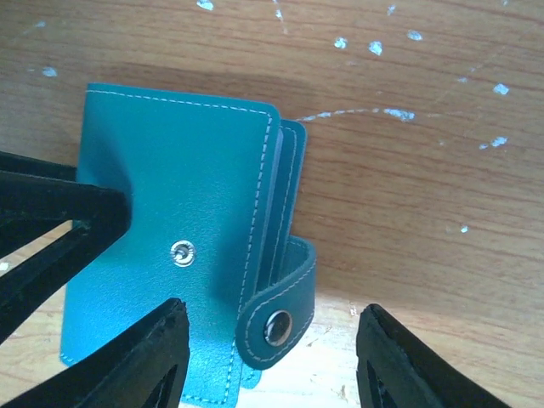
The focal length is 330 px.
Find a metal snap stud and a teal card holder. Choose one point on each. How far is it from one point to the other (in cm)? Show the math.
Metal snap stud: pixel (278, 326), depth: about 8.8 cm
Teal card holder: pixel (206, 167), depth: about 10.7 cm
Offset across the image: about 4.9 cm
Depth offset = 10.7 - 8.8 = 1.9 cm
Total distance = sqrt(offset across the image^2 + depth offset^2) = sqrt(4.9^2 + 1.9^2) = 5.3 cm
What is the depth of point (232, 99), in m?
0.105
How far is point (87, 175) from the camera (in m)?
0.115
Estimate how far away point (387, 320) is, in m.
0.078
